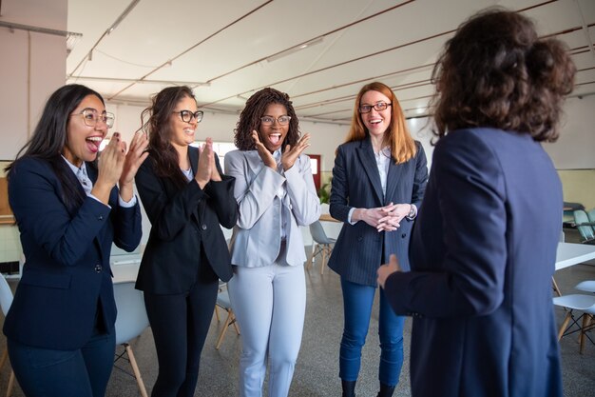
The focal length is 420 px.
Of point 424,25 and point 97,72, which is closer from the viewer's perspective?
point 424,25

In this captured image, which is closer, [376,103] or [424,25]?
[376,103]

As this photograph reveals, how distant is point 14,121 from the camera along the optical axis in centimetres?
522

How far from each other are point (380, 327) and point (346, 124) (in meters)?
12.6

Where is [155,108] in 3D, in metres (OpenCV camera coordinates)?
(-0.64, -0.41, 1.91)

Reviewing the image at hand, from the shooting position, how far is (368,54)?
7066mm

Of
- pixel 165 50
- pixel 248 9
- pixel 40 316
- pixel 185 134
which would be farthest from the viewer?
pixel 165 50

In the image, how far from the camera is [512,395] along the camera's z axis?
0.96 metres

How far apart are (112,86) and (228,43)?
378 centimetres

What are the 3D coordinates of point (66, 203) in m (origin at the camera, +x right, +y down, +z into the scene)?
(-0.79, 0.02, 1.43)

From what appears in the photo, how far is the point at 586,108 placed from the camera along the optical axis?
9.34 metres

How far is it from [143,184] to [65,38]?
453 centimetres

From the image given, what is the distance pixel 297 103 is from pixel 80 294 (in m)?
10.1

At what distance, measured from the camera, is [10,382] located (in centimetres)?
263

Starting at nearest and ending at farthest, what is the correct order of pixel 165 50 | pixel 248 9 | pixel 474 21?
1. pixel 474 21
2. pixel 248 9
3. pixel 165 50

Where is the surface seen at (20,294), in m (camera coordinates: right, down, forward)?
(-0.91, 0.32, 1.38)

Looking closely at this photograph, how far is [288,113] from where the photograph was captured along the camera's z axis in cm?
218

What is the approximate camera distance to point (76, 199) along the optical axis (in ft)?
4.82

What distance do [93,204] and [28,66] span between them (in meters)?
4.86

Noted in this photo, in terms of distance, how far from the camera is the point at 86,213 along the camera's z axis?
4.50 ft

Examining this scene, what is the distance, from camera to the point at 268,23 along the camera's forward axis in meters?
5.81

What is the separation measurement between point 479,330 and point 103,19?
242 inches

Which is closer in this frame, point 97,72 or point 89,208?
point 89,208
